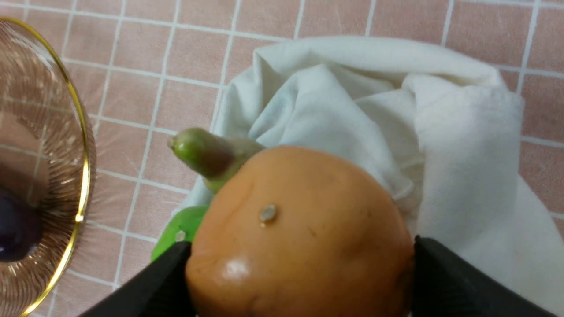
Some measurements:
Given the surface at (x=57, y=37) and the surface at (x=446, y=17), the farther one from the lens is the surface at (x=57, y=37).
Given the surface at (x=527, y=171) and the surface at (x=98, y=17), the farther one from the lens is the surface at (x=98, y=17).
Given the surface at (x=5, y=55) and the surface at (x=441, y=291), the farther one from the lens is the surface at (x=5, y=55).
Seen from the camera, the surface at (x=265, y=15) lies at a depth of 0.30 m.
The 3D distance between the surface at (x=265, y=15) and the surface at (x=446, y=17) comes to 0.13 m.
The actual distance between the surface at (x=98, y=17) and the surface at (x=57, y=37) is close to 0.04 m.
The surface at (x=441, y=291) and the surface at (x=527, y=171) are 0.21 m apart.
